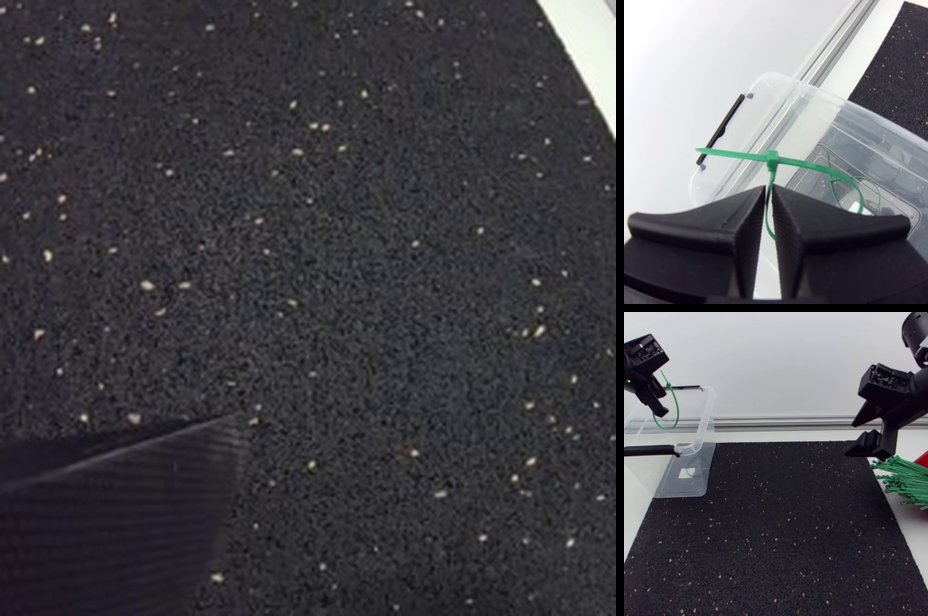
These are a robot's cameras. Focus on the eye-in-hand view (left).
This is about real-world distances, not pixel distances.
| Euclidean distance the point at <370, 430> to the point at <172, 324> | 11 cm |
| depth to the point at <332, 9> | 37 cm |
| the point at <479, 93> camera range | 36 cm |
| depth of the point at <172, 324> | 30 cm |
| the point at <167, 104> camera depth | 34 cm |
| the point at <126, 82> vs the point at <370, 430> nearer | The point at <370, 430> |
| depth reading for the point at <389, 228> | 33 cm |
